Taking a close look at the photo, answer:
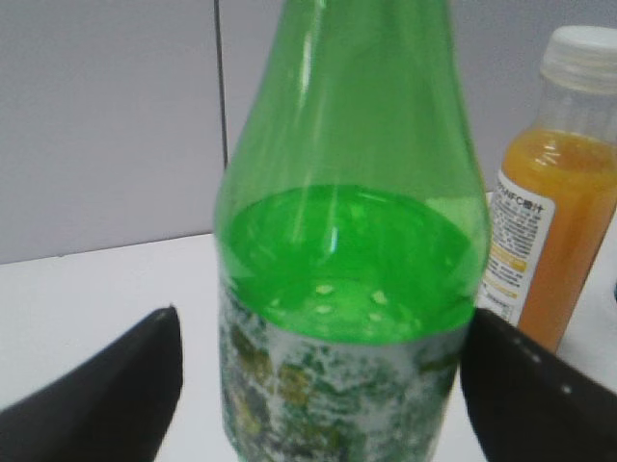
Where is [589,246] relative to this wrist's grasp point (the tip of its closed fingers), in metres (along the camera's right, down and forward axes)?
(0.114, -0.020, 0.080)

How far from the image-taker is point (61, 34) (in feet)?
0.892

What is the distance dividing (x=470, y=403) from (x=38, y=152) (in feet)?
0.961

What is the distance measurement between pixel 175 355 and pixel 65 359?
5.81 inches

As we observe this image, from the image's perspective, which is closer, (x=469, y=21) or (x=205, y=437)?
(x=205, y=437)

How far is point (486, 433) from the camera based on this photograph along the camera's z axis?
0.105 meters

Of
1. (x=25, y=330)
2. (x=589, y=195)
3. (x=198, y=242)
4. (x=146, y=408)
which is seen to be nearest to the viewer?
(x=146, y=408)

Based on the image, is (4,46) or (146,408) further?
(4,46)

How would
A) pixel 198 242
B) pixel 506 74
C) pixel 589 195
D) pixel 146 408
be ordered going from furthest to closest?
1. pixel 506 74
2. pixel 198 242
3. pixel 589 195
4. pixel 146 408

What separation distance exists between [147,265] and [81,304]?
4.4cm

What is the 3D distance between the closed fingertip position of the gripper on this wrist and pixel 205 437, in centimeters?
11.2

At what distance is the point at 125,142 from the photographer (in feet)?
1.038

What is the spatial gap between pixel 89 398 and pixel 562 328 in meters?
0.219

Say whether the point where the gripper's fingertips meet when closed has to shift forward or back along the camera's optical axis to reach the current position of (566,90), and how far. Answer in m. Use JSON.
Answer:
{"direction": "forward", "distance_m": 0.072}

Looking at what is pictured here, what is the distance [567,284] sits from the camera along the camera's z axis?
0.693 ft

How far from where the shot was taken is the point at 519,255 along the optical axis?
8.23 inches

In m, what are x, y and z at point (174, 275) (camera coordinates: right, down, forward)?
(-0.082, 0.035, 0.286)

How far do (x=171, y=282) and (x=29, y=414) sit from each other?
0.698ft

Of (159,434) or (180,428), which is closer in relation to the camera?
(159,434)

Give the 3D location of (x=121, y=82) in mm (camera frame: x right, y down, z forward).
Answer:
(-118, -85, 297)

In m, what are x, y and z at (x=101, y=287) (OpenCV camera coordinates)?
(-0.120, 0.040, 0.273)

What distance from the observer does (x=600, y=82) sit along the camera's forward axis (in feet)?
0.600

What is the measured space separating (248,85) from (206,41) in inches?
1.51

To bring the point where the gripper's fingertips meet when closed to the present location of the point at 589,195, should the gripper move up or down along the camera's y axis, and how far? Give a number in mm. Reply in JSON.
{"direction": "up", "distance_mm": 41}

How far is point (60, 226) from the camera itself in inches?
12.75

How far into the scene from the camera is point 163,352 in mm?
106

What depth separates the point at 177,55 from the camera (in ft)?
0.986
